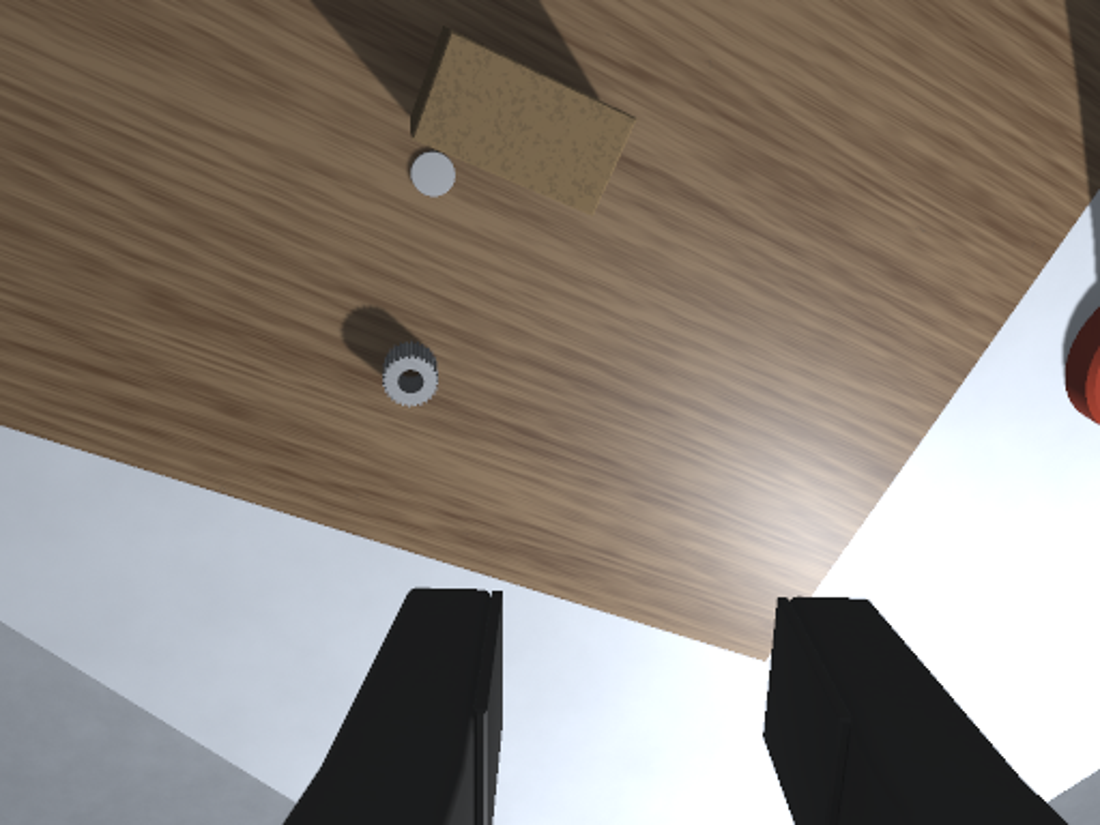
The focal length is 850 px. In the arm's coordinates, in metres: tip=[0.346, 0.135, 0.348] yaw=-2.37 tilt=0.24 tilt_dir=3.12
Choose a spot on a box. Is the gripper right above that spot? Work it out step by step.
Box: at (518, 123)
Where the gripper would land: (461, 168)
Error right in the picture ≈ 0.018 m
Error up in the picture ≈ 0.027 m
Picture right, in the arm's axes = (cos(yaw), sin(yaw)) = (cos(-2.37), sin(-2.37)) = (-0.717, -0.697)
Picture up, in the arm's axes = (-sin(yaw), cos(yaw)) = (0.697, -0.717)
Move = error right × picture right + error up × picture up = 0.018 × (-0.717, -0.697) + 0.027 × (0.697, -0.717) = (0.006, -0.032) m
Goal = tip + move = (0.346, 0.135) + (0.006, -0.032) = (0.352, 0.103) m
Length of the move = √(0.006² + (-0.032)²) = 0.033 m
Lined up (within 0.02 m)? 0.033 ≥ 0.02, so no
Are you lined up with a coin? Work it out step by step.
Coin: at (432, 172)
Where the gripper would land: (461, 168)
Error right in the picture ≈ -0.013 m
Error up in the picture ≈ -0.002 m
Picture right, in the arm's axes = (cos(yaw), sin(yaw)) = (cos(-2.37), sin(-2.37)) = (-0.717, -0.697)
Picture up, in the arm's axes = (-sin(yaw), cos(yaw)) = (0.697, -0.717)
Move = error right × picture right + error up × picture up = -0.013 × (-0.717, -0.697) + (-0.002) × (0.697, -0.717) = (0.008, 0.010) m
Goal = tip + move = (0.346, 0.135) + (0.008, 0.010) = (0.354, 0.145) m
Length of the move = √(0.008² + 0.010²) = 0.013 m
Lined up (within 0.02 m)? 0.013 < 0.02, so yes
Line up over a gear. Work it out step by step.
Gear: at (415, 383)
Where the gripper would land: (461, 168)
Error right in the picture ≈ -0.026 m
Error up in the picture ≈ -0.101 m
Picture right, in the arm's axes = (cos(yaw), sin(yaw)) = (cos(-2.37), sin(-2.37)) = (-0.717, -0.697)
Picture up, in the arm's axes = (-sin(yaw), cos(yaw)) = (0.697, -0.717)
Move = error right × picture right + error up × picture up = -0.026 × (-0.717, -0.697) + (-0.101) × (0.697, -0.717) = (-0.052, 0.091) m
Goal = tip + move = (0.346, 0.135) + (-0.052, 0.091) = (0.294, 0.226) m
Length of the move = √((-0.052)² + 0.091²) = 0.105 m
Lined up before the move (within 0.02 m)? 0.105 ≥ 0.02, so no
